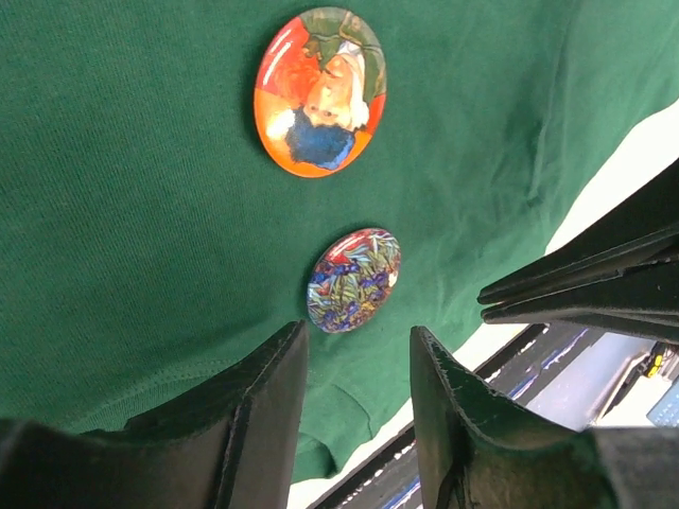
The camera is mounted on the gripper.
In the depth comparison of the surface at [545, 284] and the surface at [29, 310], the closer one is the surface at [29, 310].
The camera is separated from the surface at [333, 364] by 7.3 inches.
The range from the camera to the surface at [658, 263] is 5.0 inches.
The distance separating the surface at [29, 310] and the surface at [439, 178] is roughly 5.3 inches.
Checking the surface at [329, 304] against the surface at [232, 484], the farther from the camera turns out to be the surface at [329, 304].
